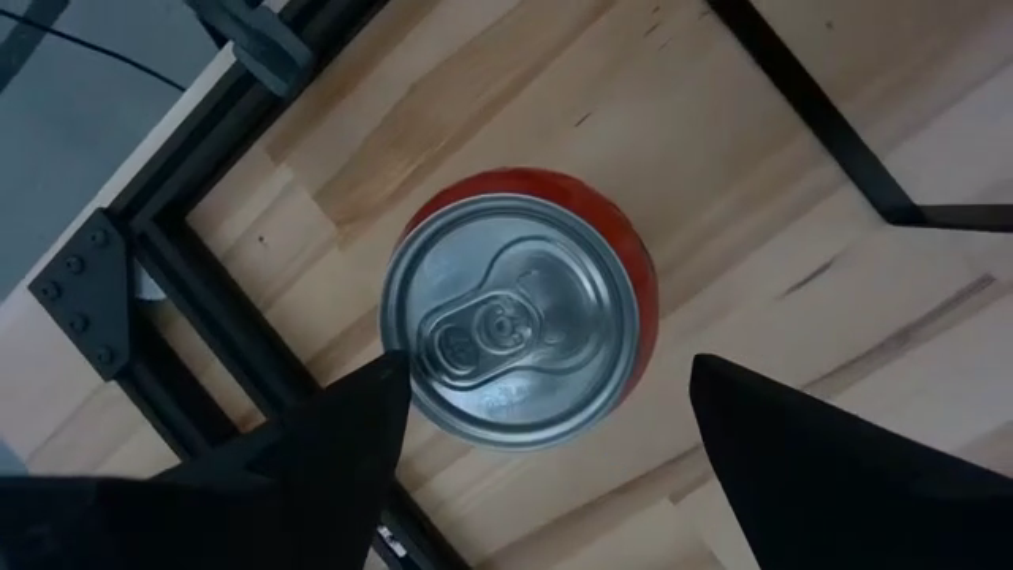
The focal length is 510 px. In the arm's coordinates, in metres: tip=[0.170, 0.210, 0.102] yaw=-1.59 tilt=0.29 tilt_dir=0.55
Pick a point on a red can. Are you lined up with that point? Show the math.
Red can: pixel (510, 319)
Going straight down, the gripper lands at: (557, 379)
Error right in the picture ≈ -0.008 m
Error up in the picture ≈ 0.014 m
Picture right, in the arm's axes = (cos(yaw), sin(yaw)) = (cos(-1.59), sin(-1.59)) = (-0.019, -1.000)
Picture up, in the arm's axes = (-sin(yaw), cos(yaw)) = (1.000, -0.019)
Move = error right · picture right + error up · picture up = -0.008 · (-0.019, -1.000) + 0.014 · (1.000, -0.019) = (0.014, 0.008) m
Target = tip + move = (0.170, 0.210) + (0.014, 0.008) = (0.184, 0.218) m
Distance to move = √(0.014² + 0.008²) = 0.016 m
Lined up (within 0.02 m)? 0.016 < 0.02, so yes
